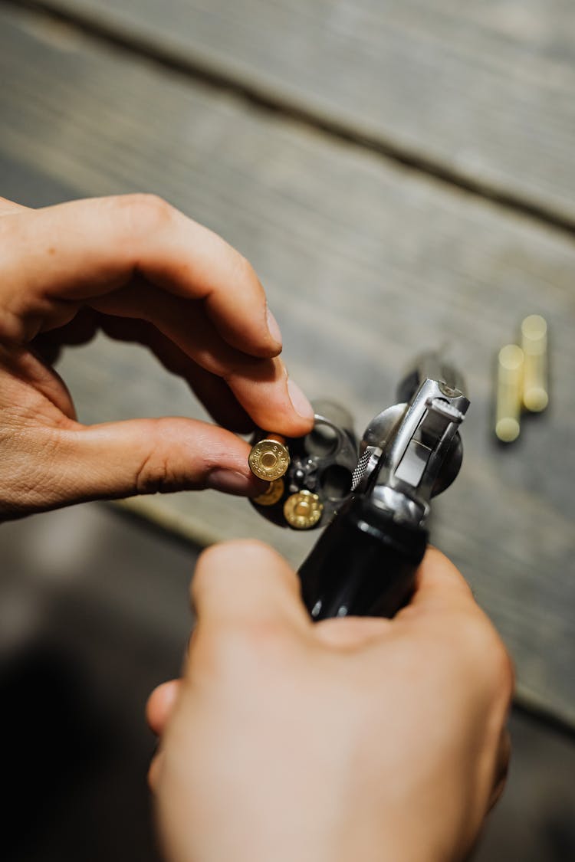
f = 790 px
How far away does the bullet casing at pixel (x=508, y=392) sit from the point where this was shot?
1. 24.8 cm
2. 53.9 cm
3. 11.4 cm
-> 1
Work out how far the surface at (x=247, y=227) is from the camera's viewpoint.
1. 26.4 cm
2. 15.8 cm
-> 1
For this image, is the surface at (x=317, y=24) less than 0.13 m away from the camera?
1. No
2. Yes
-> 1
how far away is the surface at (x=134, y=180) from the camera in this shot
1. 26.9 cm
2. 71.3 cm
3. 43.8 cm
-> 1
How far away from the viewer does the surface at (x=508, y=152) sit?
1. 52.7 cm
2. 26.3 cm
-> 2
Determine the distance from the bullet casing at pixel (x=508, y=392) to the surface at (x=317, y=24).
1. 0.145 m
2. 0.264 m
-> 1
